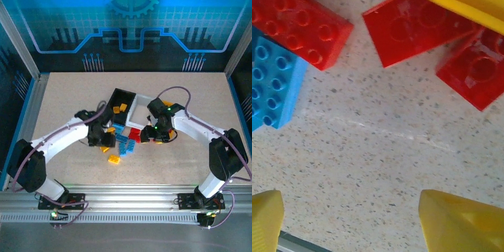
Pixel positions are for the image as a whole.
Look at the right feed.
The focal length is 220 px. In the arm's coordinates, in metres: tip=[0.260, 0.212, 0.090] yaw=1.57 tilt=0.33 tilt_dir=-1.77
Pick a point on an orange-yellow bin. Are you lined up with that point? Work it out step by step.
Orange-yellow bin: at (482, 4)
Going straight down, the gripper lands at: (384, 125)
Error right in the picture ≈ 0.042 m
Error up in the picture ≈ 0.075 m
Picture right, in the arm's axes = (cos(yaw), sin(yaw)) = (cos(1.57), sin(1.57)) = (0.001, 1.000)
Picture up, in the arm's axes = (-sin(yaw), cos(yaw)) = (-1.000, 0.001)
Move = error right × picture right + error up × picture up = 0.042 × (0.001, 1.000) + 0.075 × (-1.000, 0.001) = (-0.075, 0.042) m
Goal = tip + move = (0.260, 0.212) + (-0.075, 0.042) = (0.185, 0.254) m
Length of the move = √((-0.075)² + 0.042²) = 0.086 m
Lined up (within 0.02 m)? 0.086 ≥ 0.02, so no
